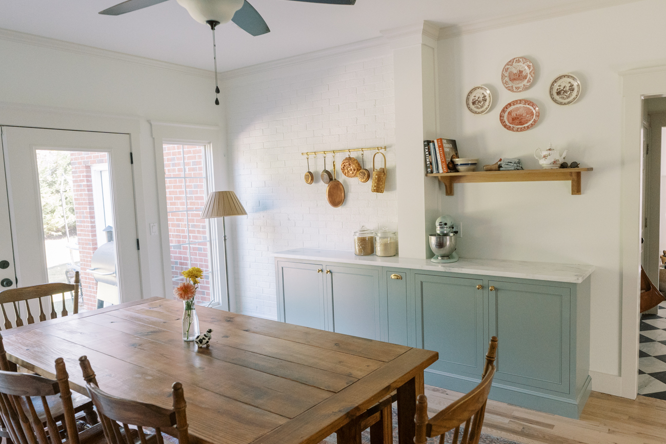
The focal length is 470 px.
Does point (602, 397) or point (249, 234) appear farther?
point (249, 234)

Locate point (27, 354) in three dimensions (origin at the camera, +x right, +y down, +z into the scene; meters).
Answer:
(-1.36, 0.60, 2.40)

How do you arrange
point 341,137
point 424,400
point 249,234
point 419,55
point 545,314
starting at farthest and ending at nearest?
1. point 249,234
2. point 341,137
3. point 419,55
4. point 545,314
5. point 424,400

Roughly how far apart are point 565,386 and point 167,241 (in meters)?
3.64

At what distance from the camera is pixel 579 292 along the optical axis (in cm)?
275

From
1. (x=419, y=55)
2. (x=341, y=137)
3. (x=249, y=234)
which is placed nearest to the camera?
(x=419, y=55)

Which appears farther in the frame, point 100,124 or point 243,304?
point 243,304

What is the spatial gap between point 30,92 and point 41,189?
72cm

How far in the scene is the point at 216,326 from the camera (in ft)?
8.65

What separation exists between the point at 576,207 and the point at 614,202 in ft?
0.81

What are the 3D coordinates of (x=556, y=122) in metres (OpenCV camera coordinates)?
(1.55, -0.69, 3.07)

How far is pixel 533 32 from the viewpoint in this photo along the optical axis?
3.11 meters

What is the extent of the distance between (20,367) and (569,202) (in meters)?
3.23

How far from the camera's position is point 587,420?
2703mm

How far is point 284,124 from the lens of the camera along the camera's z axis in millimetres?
4654

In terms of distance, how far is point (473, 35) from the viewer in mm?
3391

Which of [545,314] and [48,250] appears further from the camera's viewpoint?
[48,250]

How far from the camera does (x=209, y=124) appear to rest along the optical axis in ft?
16.6

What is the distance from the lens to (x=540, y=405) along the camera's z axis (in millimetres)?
2869

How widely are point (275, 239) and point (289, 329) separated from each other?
2.44 metres

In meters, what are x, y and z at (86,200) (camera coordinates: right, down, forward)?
(-1.95, -0.17, 4.20)

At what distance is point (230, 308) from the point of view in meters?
5.27

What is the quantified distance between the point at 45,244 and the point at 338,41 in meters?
2.75
